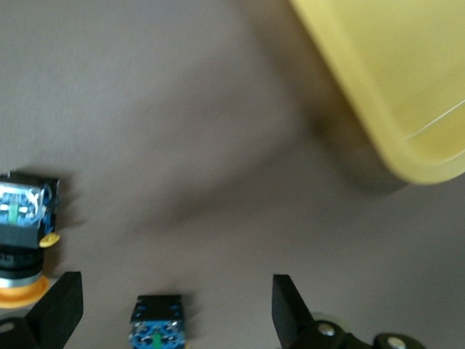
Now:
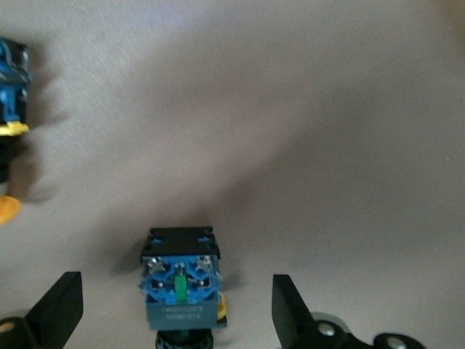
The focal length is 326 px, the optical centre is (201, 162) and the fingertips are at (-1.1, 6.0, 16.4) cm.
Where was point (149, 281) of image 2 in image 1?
[136, 337]
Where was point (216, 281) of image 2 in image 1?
[180, 337]
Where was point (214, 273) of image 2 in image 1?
[180, 331]
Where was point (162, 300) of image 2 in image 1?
out of view
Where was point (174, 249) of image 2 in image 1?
[153, 316]
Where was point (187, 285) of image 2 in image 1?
[161, 340]
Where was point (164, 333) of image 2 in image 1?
out of view
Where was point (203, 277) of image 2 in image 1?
[172, 334]
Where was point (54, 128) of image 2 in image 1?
[75, 229]
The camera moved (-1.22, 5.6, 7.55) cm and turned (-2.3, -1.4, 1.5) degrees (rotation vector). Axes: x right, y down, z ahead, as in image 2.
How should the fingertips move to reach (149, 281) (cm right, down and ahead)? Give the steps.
In image 1: (136, 337)
Lens distortion: too large to triangulate
Depth by eye ≈ 14.4 cm
Right of the camera = (x - centre x) × depth / focal length = (149 - 201) × 14.4 / 326 = -2.3 cm
Down from the camera = (y - centre y) × depth / focal length = (281 - 162) × 14.4 / 326 = 5.3 cm
From the fingertips = (right, down, depth) - fingertips = (-2.3, 5.3, 14.4) - (-1.1, 6.0, 16.4) = (-1.2, -0.7, -2.0) cm
Between the fingers? yes
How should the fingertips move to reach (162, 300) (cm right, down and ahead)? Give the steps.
In image 1: out of view, so can't triangulate
Depth by eye ≈ 14.6 cm
Right of the camera = (x - centre x) × depth / focal length = (162 - 201) × 14.6 / 326 = -1.7 cm
Down from the camera = (y - centre y) × depth / focal length = (300 - 162) × 14.6 / 326 = 6.2 cm
From the fingertips = (right, down, depth) - fingertips = (-1.7, 6.2, 14.6) - (-1.1, 6.0, 16.4) = (-0.6, 0.2, -1.8) cm
Between the fingers? yes
